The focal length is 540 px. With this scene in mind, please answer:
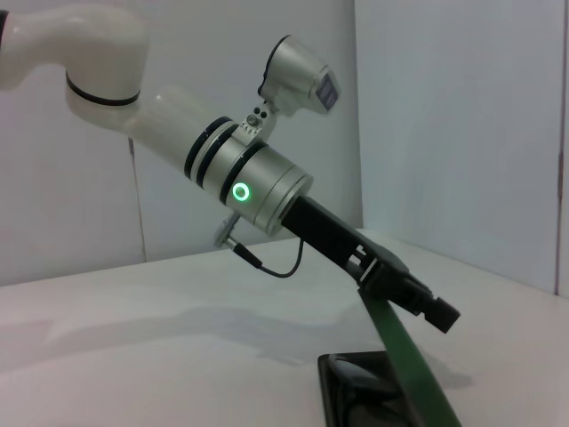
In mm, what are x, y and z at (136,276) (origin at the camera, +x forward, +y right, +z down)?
(706, -201, 80)

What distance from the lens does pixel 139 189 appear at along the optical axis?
29.29 inches

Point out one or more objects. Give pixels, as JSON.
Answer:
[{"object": "lid", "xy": [411, 374]}]

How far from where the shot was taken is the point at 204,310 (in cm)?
58.7

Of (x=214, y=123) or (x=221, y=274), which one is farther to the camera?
(x=221, y=274)

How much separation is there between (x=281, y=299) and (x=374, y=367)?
8.01 inches

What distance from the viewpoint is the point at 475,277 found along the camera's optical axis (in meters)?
0.640

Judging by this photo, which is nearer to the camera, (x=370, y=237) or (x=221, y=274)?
(x=221, y=274)

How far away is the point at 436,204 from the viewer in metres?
0.710

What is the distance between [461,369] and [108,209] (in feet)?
1.650

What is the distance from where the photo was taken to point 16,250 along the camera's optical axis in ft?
2.261

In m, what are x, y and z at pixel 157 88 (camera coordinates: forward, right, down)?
(0.722, -0.177, -0.169)

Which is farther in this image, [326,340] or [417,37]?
[417,37]

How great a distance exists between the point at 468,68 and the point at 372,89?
20.5 centimetres

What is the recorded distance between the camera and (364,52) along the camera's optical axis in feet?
2.618

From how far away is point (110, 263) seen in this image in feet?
2.459

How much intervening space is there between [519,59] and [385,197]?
319 mm

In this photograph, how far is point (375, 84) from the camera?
2.579ft
